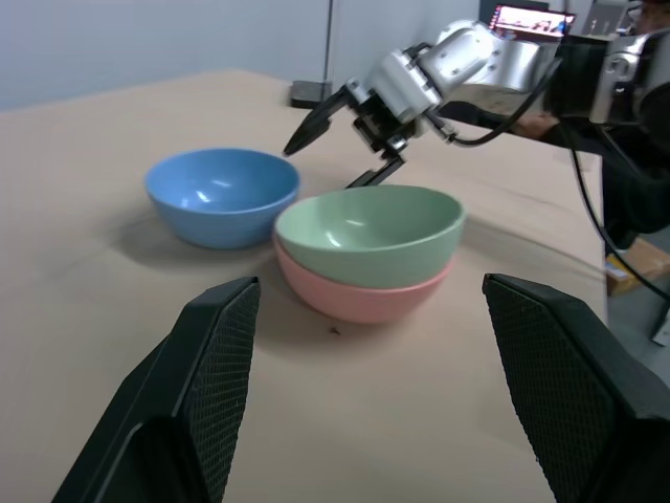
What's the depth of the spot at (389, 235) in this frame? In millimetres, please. 354
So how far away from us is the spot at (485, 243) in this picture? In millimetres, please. 421
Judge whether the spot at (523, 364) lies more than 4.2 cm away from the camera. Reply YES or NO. YES
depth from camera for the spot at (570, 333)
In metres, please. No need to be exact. 0.07
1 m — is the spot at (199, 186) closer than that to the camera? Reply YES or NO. YES
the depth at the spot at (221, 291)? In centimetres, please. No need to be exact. 9
